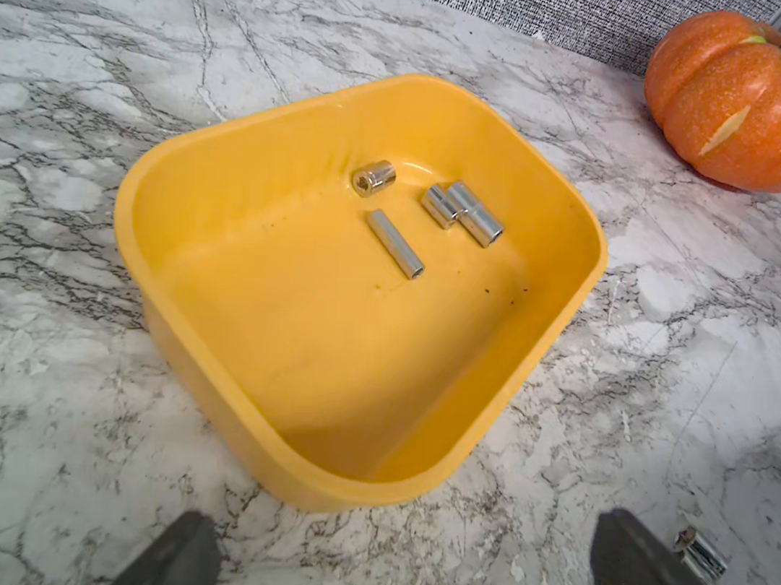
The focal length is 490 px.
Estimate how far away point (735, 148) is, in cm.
48.2
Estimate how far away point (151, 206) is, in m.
0.185
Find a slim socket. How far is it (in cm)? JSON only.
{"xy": [383, 229], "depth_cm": 28.2}
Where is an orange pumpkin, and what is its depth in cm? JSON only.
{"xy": [754, 115], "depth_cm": 46.3}
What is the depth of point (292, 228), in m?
0.263
